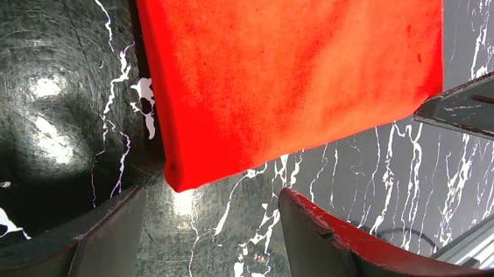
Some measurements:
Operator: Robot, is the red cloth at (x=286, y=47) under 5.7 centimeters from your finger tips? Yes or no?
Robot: no
